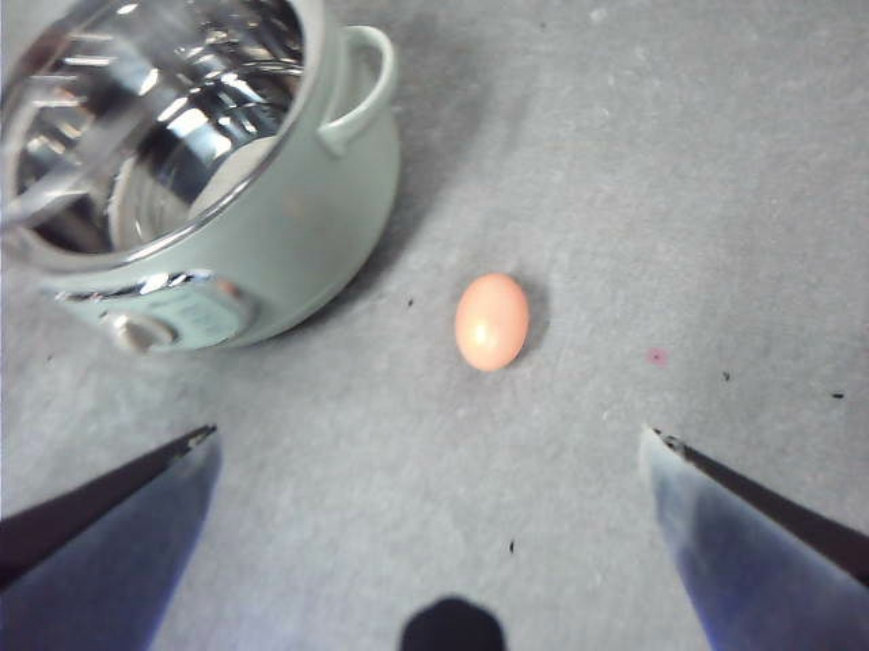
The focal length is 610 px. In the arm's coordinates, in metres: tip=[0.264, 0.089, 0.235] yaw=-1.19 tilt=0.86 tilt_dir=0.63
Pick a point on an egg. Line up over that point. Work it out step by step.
Egg: at (492, 322)
Where the gripper would land: (557, 547)
Error right in the image: about -0.023 m
Error up in the image: about 0.116 m
Image right, in the arm's axes = (cos(yaw), sin(yaw)) = (cos(-1.19), sin(-1.19)) = (0.372, -0.928)
Image up, in the arm's axes = (-sin(yaw), cos(yaw)) = (0.928, 0.372)
Move = error right * image right + error up * image up = -0.023 * (0.372, -0.928) + 0.116 * (0.928, 0.372) = (0.099, 0.064) m
New position = tip + move = (0.264, 0.089) + (0.099, 0.064) = (0.363, 0.153) m
Distance to move = sqrt(0.099^2 + 0.064^2) = 0.118 m
Already lined up (within 0.02 m)? 0.118 >= 0.02, so no
